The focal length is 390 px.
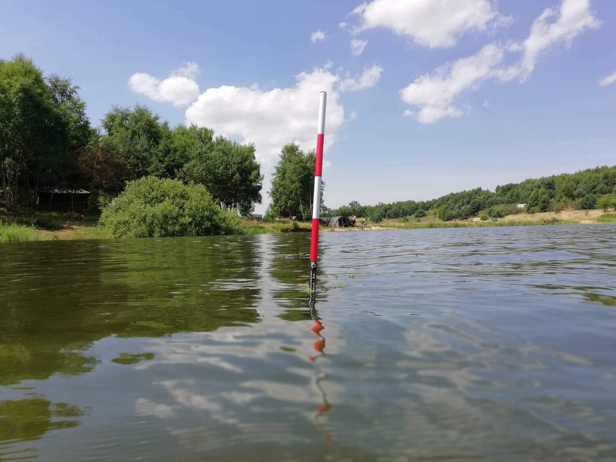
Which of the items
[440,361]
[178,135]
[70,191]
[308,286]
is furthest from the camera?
[178,135]

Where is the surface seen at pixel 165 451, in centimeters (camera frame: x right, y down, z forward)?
(-65, 100, 178)

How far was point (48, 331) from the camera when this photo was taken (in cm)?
384

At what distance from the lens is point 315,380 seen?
253cm

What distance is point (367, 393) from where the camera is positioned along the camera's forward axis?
2.32m

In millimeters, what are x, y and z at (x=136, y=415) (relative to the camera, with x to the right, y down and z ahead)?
(-934, 1002, 2129)

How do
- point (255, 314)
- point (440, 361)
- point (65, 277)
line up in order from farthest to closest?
point (65, 277), point (255, 314), point (440, 361)

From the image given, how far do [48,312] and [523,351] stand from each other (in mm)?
5092

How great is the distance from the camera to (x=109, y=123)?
67.5 m

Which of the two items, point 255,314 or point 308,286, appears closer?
point 255,314

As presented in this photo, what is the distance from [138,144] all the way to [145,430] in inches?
2378

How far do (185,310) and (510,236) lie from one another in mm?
24494

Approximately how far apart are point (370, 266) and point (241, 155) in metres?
56.8

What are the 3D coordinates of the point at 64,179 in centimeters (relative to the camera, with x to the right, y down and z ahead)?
(-3159, -661, 5072)

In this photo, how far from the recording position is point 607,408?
2.14 metres

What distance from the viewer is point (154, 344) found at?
11.2 feet

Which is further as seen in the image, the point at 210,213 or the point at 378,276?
the point at 210,213

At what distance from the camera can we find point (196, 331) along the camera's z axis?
3816 millimetres

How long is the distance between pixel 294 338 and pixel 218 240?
22.4 meters

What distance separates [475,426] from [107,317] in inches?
157

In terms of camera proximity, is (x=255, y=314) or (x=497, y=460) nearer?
(x=497, y=460)

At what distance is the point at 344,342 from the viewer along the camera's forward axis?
3.32 metres

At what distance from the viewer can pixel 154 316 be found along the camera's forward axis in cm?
445
